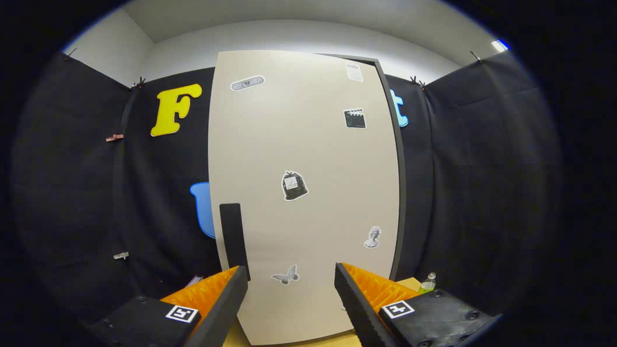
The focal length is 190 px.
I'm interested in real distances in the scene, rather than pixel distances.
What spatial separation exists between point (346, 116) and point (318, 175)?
14.5 cm

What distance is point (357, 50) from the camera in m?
1.097

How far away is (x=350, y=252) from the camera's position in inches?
13.41

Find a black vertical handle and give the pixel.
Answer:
[233, 237]

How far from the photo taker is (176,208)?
2.393 ft

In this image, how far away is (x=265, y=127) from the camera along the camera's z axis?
316mm

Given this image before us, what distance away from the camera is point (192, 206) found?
2.467 feet

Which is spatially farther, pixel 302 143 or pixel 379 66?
pixel 379 66

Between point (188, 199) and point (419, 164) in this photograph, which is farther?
point (419, 164)

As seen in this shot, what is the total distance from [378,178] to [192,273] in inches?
37.87

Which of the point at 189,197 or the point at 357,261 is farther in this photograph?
the point at 189,197

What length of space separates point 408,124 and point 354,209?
985 mm

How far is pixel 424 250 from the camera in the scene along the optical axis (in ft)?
3.345

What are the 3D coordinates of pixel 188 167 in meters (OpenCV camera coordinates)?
(-0.558, -0.044, 0.768)

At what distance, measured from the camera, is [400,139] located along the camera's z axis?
1.227 ft

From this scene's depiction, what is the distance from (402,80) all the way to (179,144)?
1.499 meters

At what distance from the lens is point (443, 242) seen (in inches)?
35.88

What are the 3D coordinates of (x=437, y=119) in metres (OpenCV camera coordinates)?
(0.881, -0.431, 1.040)
